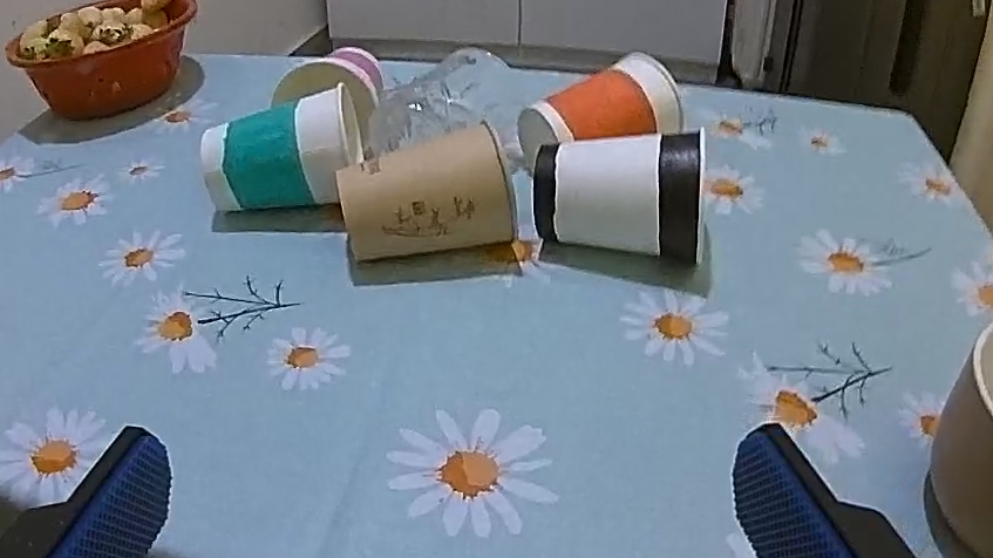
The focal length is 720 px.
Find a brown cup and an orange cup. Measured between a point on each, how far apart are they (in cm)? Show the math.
Brown cup: at (426, 208), depth ≈ 36.7 cm
Orange cup: at (600, 100), depth ≈ 43.7 cm
Gap in the image plane ≈ 12.8 cm
Depth gap = 43.7 − 36.7 = 7.0 cm
Total distance = √(gap in the image plane² + depth gap²) = √(12.8² + 7.0²) = 14.6 cm
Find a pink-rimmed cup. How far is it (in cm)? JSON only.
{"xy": [331, 72], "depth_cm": 45.9}
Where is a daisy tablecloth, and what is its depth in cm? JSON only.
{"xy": [455, 376], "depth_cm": 32.5}
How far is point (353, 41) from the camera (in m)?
1.85
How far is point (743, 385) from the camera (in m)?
0.31
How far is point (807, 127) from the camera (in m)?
0.53
